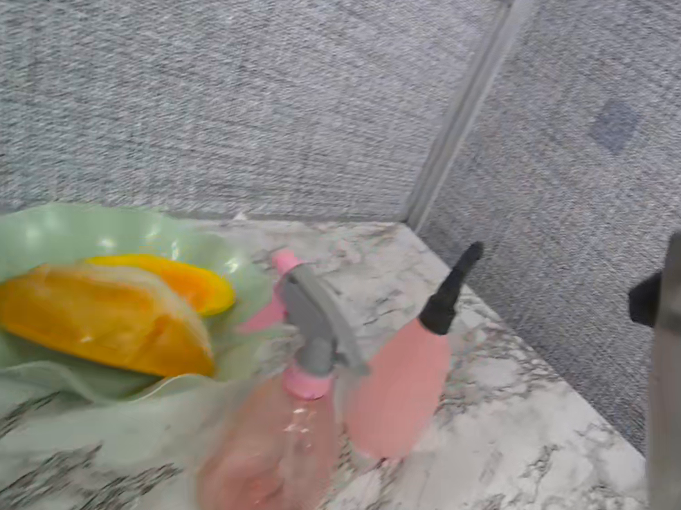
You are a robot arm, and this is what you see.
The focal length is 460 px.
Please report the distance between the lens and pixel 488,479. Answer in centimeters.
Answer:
Maybe 45.9 centimeters.
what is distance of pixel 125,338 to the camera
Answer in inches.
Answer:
Roughly 14.5 inches.
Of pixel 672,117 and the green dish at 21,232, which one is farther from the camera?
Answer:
pixel 672,117
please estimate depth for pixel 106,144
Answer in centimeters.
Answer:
Looks like 58.8 centimeters.
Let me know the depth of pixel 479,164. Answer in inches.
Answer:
33.6 inches from the camera.
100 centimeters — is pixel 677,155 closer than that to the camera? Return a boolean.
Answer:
true
